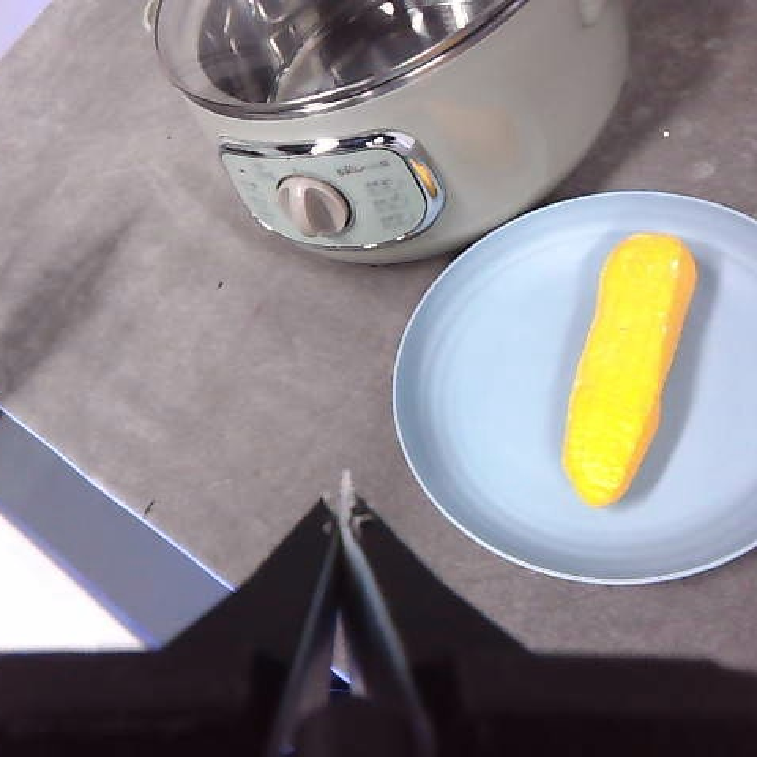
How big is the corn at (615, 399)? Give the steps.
Actual size ≈ 13.0 cm
Opposite edges: (588, 504), (660, 234)
Apparent size = √((660 - 588)² + (504 - 234)²) = 279 px
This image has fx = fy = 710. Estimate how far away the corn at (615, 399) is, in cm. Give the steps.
Depth = focal length · actual size / apparent size = 710 · 13.0 / 279 = 33.1 cm
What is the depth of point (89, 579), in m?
0.436
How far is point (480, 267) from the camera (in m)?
0.387
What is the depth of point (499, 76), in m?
0.318
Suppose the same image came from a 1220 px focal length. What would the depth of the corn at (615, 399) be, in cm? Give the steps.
Depth = focal length · actual size / apparent size = 1220 · 13.0 / 279 = 56.8 cm
